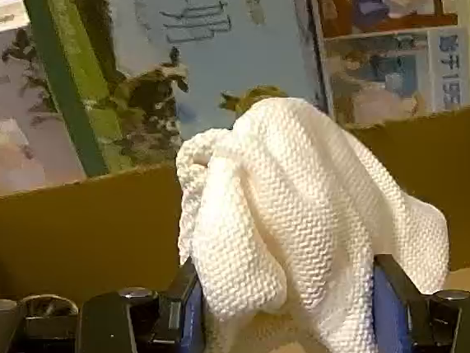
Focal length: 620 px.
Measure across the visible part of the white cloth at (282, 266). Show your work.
Real size: about 5.8 cm
Edges: (232, 352), (358, 139)
Size in the image = sqrt((358 - 232)^2 + (352 - 139)^2) = 247 px
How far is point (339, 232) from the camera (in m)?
0.129
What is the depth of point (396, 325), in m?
0.106
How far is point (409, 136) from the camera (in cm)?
34.1
